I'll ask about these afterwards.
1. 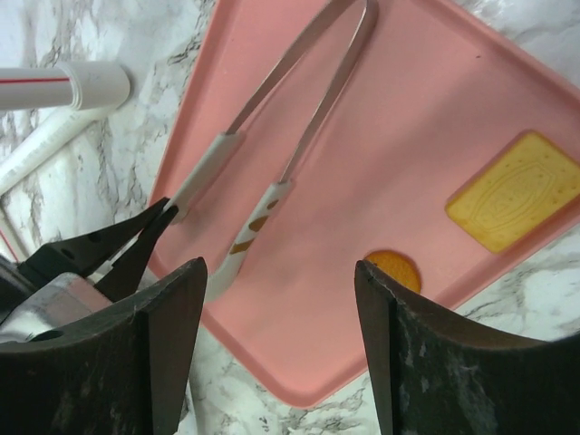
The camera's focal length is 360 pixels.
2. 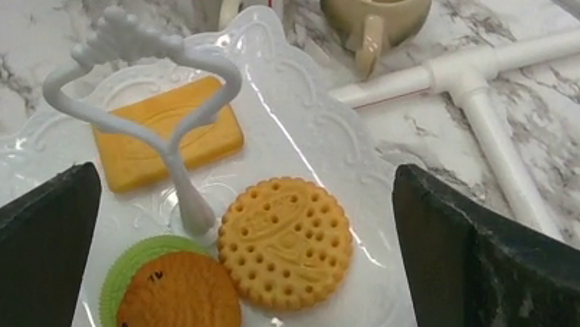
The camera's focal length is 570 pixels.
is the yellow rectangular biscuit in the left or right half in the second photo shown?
left

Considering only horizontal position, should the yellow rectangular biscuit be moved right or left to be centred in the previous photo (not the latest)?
left

